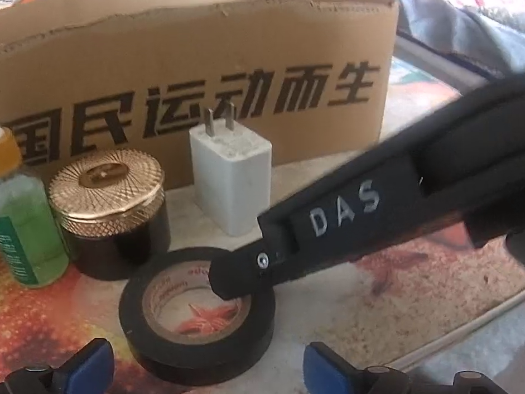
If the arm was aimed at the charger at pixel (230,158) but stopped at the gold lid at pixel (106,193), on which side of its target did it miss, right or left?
Left
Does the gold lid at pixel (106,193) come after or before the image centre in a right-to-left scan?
After
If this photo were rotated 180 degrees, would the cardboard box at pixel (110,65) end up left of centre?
No
